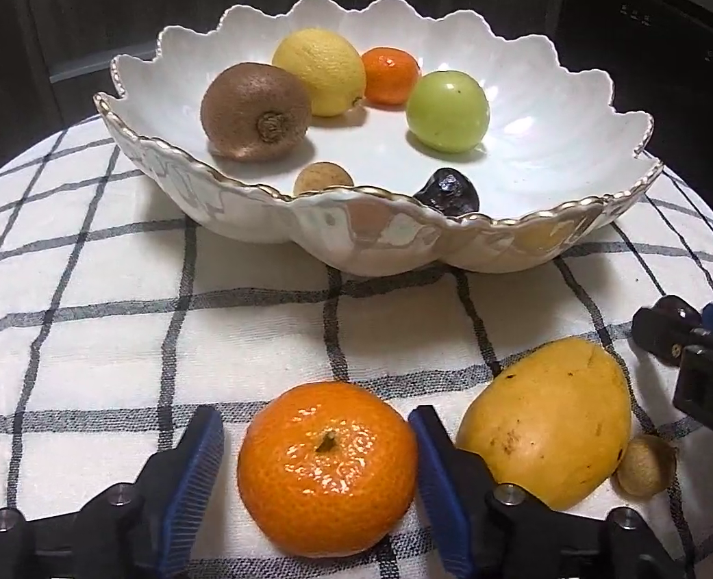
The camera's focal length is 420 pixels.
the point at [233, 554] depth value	100 millimetres
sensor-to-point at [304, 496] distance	85 millimetres
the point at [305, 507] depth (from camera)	85 millimetres
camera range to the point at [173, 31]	218 millimetres
